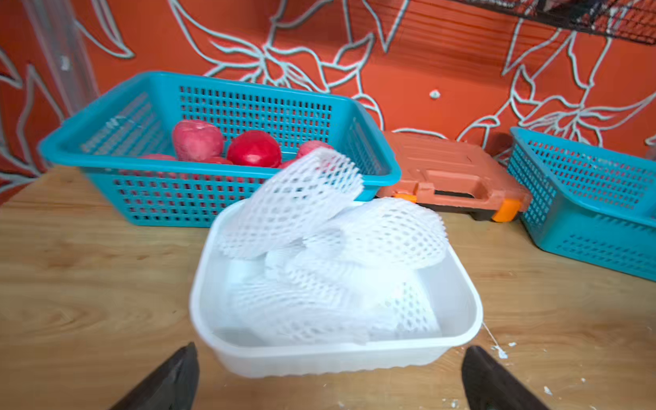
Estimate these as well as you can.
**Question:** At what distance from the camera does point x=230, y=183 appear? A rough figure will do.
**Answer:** 28 cm

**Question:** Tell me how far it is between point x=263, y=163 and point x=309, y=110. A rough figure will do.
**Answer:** 15 cm

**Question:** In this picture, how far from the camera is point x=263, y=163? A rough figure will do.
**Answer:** 37 cm

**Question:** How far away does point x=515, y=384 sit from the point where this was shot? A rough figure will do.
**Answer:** 7 cm

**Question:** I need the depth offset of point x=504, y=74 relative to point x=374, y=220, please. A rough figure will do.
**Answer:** 28 cm

